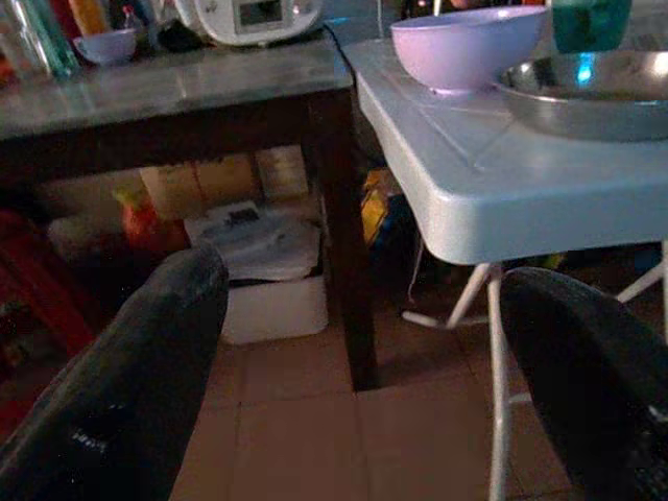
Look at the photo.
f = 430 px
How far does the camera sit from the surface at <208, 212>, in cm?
The depth is 121.3 centimeters.

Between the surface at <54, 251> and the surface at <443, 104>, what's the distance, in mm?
It comes to 983 millimeters.

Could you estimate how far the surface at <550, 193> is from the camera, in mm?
It's roughly 217 millimeters from the lens.

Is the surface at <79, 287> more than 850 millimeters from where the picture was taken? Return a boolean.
True

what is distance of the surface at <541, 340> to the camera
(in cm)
It's about 8.4 centimeters away.

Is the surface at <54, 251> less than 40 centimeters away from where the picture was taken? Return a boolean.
False

